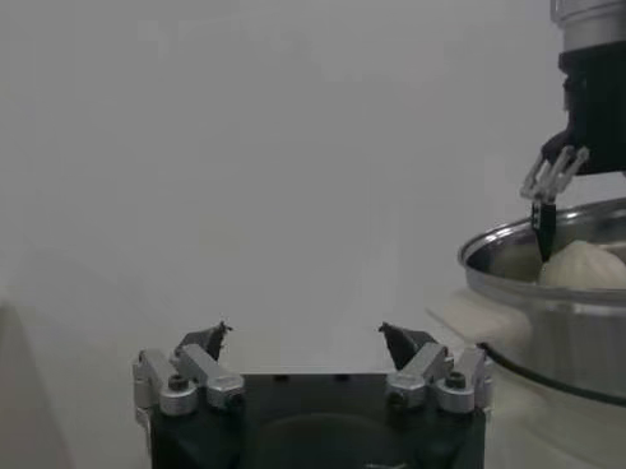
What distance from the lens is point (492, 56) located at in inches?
24.42

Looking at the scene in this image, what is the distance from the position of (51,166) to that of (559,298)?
64.2cm

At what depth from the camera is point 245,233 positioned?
635 millimetres

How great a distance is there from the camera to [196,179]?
614mm

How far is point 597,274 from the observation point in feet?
1.32

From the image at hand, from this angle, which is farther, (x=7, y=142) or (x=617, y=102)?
(x=7, y=142)

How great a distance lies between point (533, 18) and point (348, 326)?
52.5 cm

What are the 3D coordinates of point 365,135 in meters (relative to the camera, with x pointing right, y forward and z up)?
(0.075, 0.625, 0.145)

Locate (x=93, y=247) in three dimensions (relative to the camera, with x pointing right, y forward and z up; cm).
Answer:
(-33.5, 61.5, -2.0)

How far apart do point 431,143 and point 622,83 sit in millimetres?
283

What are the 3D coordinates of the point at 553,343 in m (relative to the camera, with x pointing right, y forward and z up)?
(0.163, 0.296, -0.074)

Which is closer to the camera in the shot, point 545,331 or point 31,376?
point 545,331

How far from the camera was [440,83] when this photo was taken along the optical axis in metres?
0.62

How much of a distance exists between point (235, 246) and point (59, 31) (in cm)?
39.3

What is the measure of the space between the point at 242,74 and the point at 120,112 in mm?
186

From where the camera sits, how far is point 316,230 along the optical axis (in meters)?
0.64

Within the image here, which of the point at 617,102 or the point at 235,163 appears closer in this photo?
the point at 617,102

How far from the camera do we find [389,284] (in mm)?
669

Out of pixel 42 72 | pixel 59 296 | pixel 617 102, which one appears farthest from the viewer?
pixel 59 296

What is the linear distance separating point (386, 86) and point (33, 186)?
541 mm

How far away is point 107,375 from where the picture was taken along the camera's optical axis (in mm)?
654

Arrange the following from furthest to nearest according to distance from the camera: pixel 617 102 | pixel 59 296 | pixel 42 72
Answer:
pixel 59 296 → pixel 42 72 → pixel 617 102

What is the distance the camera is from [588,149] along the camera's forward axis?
378 millimetres
